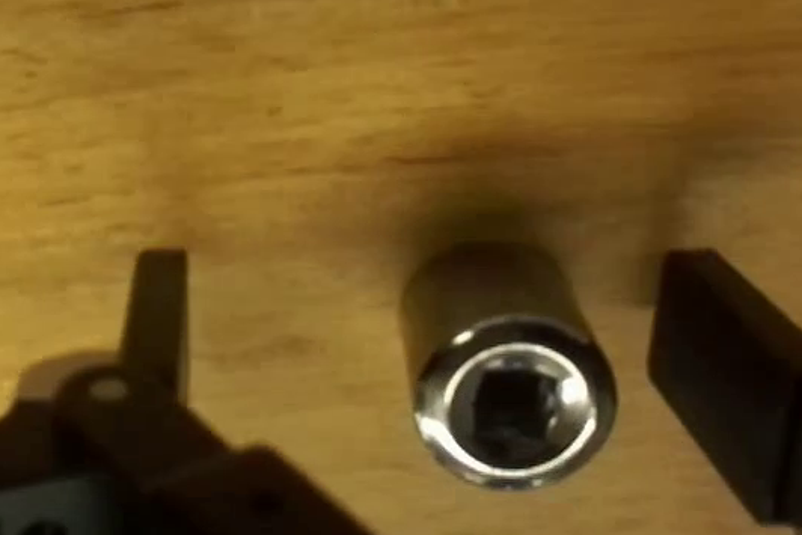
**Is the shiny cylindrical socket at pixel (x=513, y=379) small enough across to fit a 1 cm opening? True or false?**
false

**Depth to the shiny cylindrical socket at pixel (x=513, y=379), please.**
Close to 148 mm.

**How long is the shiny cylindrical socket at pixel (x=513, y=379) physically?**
That's around 36 mm.

